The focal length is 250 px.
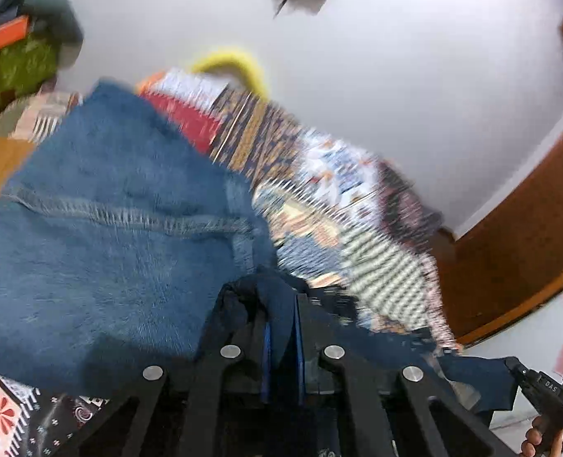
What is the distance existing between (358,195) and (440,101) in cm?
106.4

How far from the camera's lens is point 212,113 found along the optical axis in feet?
1.232

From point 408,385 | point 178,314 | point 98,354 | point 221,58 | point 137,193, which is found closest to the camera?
point 408,385

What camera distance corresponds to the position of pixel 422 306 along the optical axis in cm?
45.2

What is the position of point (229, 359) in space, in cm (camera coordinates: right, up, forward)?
(-1.6, -4.1, 7.0)

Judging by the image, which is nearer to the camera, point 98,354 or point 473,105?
point 98,354

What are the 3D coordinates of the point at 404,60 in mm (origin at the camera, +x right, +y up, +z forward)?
(567, 794, 891)

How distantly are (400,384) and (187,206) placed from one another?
0.178 m

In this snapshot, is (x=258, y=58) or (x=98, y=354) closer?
(x=98, y=354)

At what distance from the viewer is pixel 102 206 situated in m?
0.145

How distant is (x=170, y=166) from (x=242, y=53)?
0.998m

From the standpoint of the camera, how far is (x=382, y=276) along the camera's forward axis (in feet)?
1.415

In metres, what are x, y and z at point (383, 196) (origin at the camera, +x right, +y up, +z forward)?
(0.224, 0.071, 0.523)

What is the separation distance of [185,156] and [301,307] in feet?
0.595

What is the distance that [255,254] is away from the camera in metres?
0.191

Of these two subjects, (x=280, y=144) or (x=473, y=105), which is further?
(x=473, y=105)

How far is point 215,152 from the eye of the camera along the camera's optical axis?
35.7 cm

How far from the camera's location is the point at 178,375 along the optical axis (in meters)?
0.067

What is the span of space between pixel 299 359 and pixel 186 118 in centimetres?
36.8

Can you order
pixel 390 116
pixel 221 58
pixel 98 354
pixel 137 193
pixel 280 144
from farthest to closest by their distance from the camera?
pixel 390 116
pixel 221 58
pixel 280 144
pixel 137 193
pixel 98 354

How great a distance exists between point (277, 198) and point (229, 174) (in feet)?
0.486

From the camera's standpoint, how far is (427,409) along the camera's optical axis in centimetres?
4.6

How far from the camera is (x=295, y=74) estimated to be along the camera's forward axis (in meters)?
0.989
